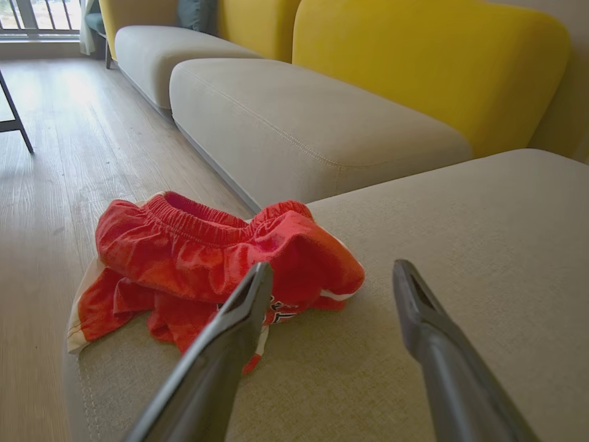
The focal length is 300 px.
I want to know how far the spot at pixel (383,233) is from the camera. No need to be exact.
roughly 328 mm
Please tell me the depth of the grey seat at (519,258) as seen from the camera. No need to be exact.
roughly 297 mm
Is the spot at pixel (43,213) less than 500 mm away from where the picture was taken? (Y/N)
N
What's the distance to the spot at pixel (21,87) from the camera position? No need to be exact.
roughly 1968 mm
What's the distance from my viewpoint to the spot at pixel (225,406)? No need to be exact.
roughly 75 mm
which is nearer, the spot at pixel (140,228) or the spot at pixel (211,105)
the spot at pixel (140,228)
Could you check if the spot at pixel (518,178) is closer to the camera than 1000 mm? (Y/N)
Y
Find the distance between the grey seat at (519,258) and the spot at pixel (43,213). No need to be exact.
roughly 1175 mm
